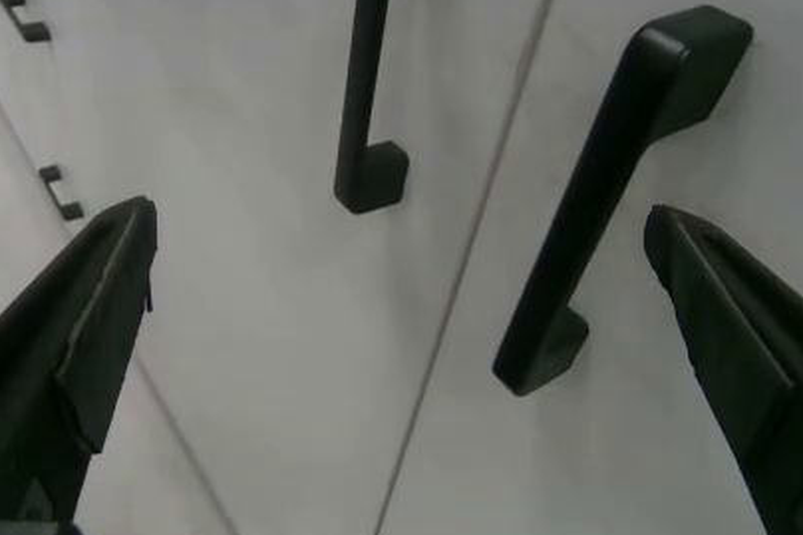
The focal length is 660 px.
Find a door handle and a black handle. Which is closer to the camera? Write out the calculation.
Door handle: pixel (34, 32), depth ≈ 61.9 cm
Black handle: pixel (680, 58), depth ≈ 11.9 cm
Comparison: 11.9 < 61.9
Closer: black handle
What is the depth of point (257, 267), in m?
0.36
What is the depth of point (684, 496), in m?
0.17
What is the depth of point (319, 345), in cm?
32.6
